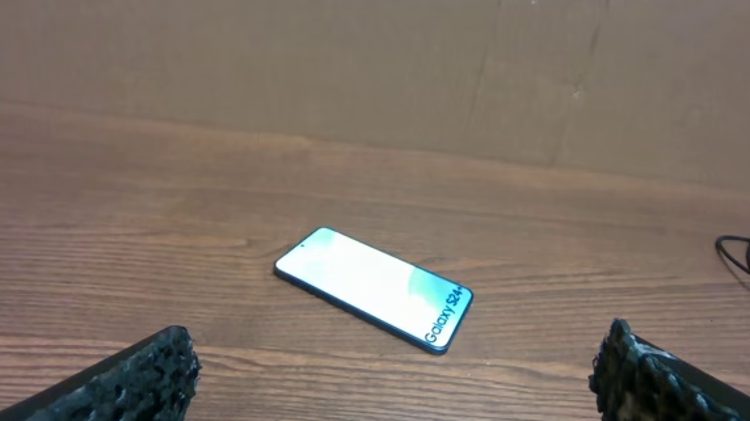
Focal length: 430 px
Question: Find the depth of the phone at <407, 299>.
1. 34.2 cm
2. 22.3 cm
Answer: 1

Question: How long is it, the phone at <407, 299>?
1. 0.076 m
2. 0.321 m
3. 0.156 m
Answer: 3

